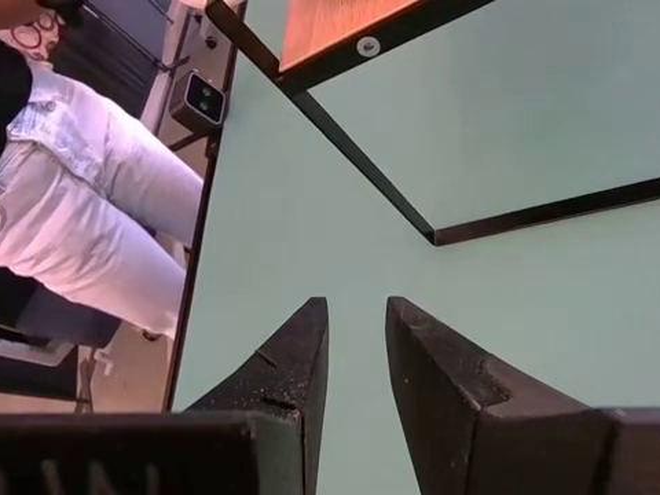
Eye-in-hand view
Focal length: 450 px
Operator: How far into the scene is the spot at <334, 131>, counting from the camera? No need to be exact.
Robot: Depth: 18 cm.
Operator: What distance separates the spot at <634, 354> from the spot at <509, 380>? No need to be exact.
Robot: Just about 17 cm.
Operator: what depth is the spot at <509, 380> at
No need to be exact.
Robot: About 7 cm.
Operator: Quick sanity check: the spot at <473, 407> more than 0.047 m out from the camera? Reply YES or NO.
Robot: YES
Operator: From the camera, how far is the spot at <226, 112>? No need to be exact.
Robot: 47 cm or so.
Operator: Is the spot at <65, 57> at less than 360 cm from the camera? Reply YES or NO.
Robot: YES
